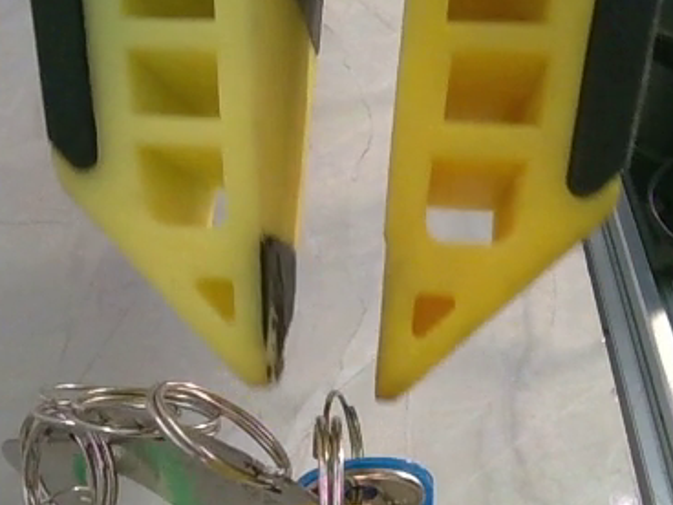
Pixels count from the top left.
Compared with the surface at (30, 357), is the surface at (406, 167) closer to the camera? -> Yes.
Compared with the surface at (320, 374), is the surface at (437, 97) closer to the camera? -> Yes.
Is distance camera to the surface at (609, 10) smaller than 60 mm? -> No.
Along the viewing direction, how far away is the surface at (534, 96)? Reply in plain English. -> The surface at (534, 96) appears at a camera distance of 81 mm.
